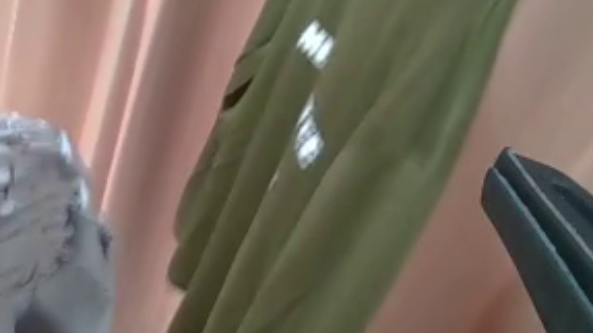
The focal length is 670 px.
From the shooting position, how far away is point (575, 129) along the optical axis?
2.037ft

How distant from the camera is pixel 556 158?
0.635m

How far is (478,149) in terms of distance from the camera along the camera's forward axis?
0.668m

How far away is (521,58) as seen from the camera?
62.5 cm

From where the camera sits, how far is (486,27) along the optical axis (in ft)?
1.221
